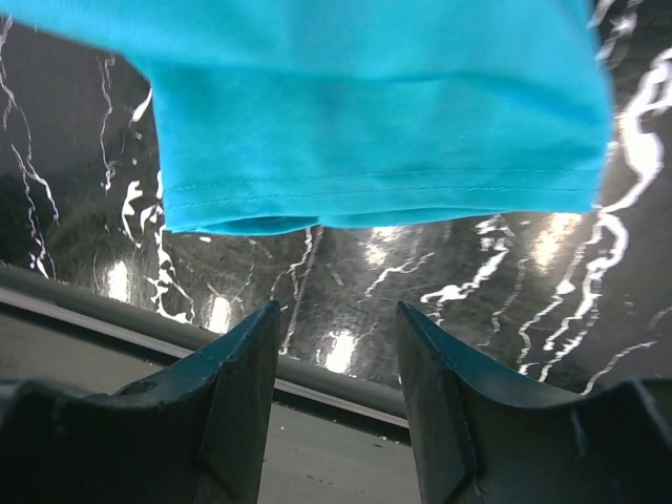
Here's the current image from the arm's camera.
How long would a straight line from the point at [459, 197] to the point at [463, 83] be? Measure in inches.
My estimate is 1.8 in.
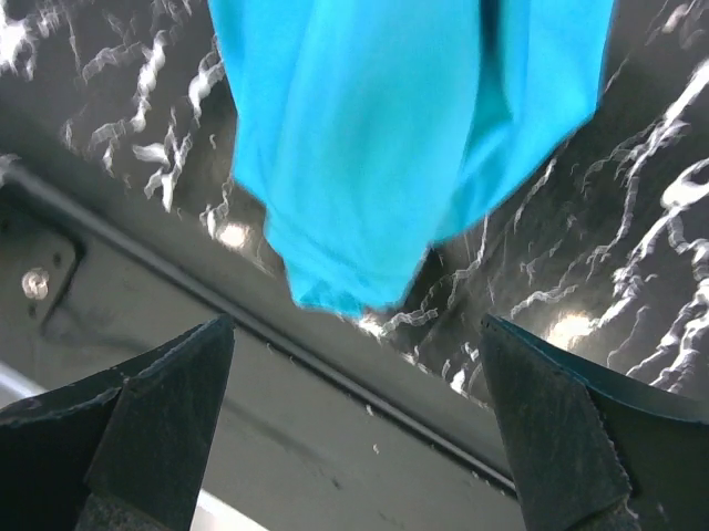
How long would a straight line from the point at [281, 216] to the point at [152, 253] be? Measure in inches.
My estimate is 4.8 in.
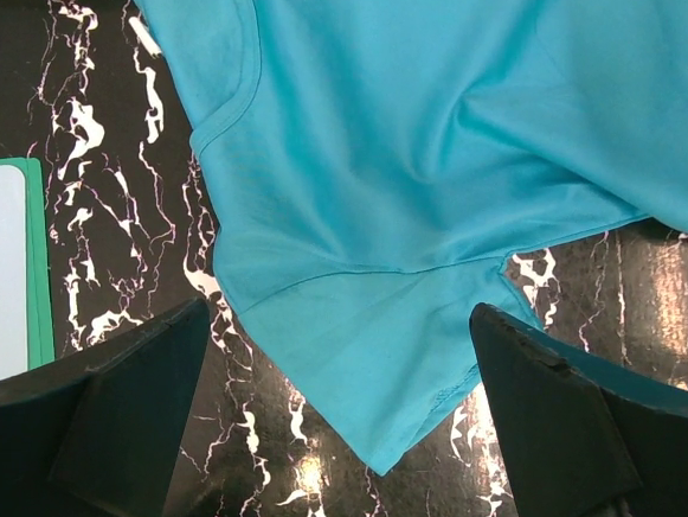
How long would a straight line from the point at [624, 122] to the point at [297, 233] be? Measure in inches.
My estimate is 8.1 in.
